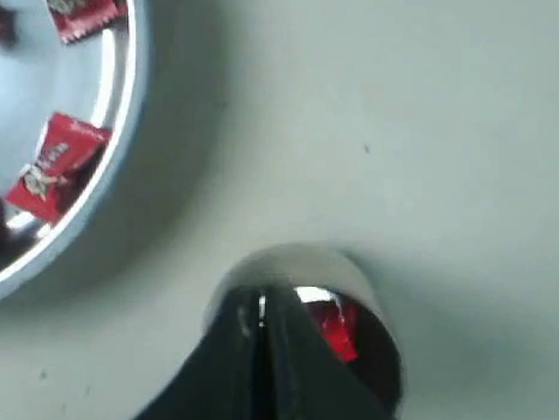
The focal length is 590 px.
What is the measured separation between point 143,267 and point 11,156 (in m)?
0.07

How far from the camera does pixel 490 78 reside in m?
0.26

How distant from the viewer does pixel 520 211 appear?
0.27 m

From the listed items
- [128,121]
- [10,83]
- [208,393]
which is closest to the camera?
[208,393]

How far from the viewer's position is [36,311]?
0.876 feet

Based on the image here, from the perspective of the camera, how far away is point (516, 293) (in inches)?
10.67

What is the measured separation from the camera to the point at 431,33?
0.26m

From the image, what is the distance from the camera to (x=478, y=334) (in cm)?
27.3

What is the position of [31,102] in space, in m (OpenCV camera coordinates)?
(-0.108, -0.047, 0.255)

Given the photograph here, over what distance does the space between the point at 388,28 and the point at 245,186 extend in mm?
94

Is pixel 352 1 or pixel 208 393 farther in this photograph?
pixel 352 1

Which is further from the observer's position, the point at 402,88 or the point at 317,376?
the point at 402,88

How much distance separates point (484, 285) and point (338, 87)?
0.11 metres

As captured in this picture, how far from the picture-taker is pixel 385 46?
0.851 ft

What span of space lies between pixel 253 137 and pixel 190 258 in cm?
6.1

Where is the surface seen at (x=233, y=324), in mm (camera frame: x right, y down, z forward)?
(-8, 19, 99)

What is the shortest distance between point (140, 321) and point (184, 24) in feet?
0.44

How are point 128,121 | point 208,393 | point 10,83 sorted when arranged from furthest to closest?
point 10,83 > point 128,121 > point 208,393

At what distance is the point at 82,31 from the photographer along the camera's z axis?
0.25 m

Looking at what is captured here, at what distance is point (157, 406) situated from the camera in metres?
0.08

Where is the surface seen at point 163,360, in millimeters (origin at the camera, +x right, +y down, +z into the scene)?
(-52, 67, 271)

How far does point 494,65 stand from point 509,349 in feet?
0.42
